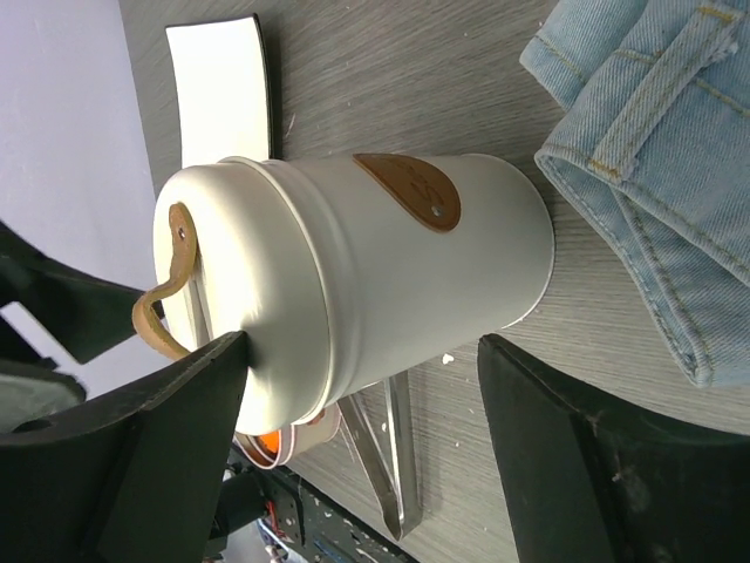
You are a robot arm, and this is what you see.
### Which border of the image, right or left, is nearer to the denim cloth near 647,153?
right

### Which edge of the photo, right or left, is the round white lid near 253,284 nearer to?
left

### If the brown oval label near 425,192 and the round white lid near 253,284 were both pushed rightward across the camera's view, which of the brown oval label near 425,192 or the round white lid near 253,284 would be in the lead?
the brown oval label

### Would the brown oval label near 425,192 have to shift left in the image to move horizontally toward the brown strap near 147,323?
yes

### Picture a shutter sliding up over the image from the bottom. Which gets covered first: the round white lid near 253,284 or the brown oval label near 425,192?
the round white lid

